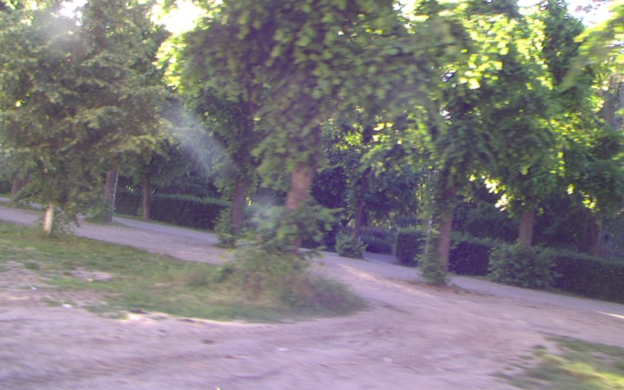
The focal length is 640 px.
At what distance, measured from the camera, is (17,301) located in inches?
293

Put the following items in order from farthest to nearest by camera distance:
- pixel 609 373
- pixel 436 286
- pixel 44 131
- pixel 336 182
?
pixel 336 182, pixel 436 286, pixel 44 131, pixel 609 373

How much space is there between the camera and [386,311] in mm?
10875

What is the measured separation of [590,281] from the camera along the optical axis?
2543cm

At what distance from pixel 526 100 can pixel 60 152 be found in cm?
1092

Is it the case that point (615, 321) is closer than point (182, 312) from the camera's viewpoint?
No

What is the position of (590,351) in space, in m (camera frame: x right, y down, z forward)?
(4.08, 2.21, 9.17)

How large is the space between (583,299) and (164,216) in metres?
27.0

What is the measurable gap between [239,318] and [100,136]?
8.83m

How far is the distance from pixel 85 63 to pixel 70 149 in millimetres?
1780

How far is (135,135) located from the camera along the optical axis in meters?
15.2

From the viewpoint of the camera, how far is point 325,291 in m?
10.5

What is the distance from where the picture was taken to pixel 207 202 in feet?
127

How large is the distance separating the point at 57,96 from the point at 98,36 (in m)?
2.63

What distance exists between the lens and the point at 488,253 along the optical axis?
91.3 ft

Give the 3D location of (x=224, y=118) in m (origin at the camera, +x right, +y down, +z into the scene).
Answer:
(-2.61, -2.21, 19.62)

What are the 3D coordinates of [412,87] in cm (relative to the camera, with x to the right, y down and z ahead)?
(144, -145, 912)

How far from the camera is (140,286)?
971 centimetres

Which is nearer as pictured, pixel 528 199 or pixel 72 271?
pixel 72 271

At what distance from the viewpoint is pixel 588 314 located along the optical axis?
14.7m

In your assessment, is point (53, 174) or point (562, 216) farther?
point (562, 216)

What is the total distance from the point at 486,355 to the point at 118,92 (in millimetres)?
10168

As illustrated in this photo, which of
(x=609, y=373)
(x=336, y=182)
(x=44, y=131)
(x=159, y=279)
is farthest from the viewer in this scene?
(x=336, y=182)
